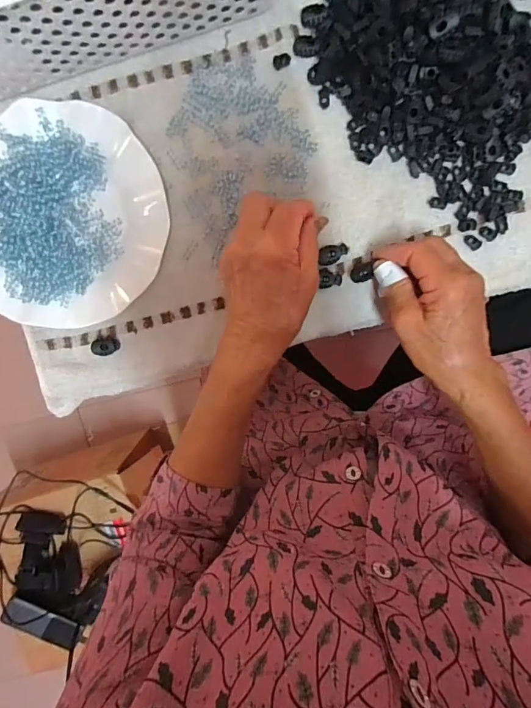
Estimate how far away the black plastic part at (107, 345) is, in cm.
39.0
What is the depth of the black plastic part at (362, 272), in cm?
37.9
